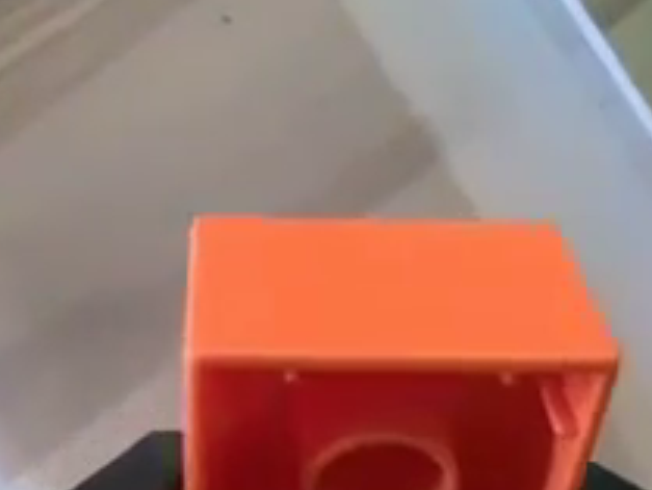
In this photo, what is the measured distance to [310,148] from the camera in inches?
8.46

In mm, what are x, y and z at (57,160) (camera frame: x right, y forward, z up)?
(-56, 209, 17)

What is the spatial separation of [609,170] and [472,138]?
0.048 metres

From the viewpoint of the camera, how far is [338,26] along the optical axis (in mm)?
221

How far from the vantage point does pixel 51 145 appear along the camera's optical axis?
0.209m

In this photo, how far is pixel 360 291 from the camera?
81mm

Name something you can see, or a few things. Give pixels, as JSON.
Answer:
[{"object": "clear bin", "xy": [45, 110]}]

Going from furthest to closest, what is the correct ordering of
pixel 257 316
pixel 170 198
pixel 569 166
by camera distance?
1. pixel 170 198
2. pixel 569 166
3. pixel 257 316

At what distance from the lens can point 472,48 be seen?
19.0 centimetres

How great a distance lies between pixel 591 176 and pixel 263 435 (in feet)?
0.365

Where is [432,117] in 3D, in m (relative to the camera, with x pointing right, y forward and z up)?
(0.022, 0.217, 0.027)

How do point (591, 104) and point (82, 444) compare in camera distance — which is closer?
point (591, 104)

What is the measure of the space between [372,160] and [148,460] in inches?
5.12

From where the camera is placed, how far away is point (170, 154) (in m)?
0.211

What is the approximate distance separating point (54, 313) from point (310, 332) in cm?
13.7

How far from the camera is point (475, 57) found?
191 millimetres

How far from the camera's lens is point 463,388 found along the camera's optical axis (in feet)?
0.252

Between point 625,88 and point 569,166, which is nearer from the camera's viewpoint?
point 625,88
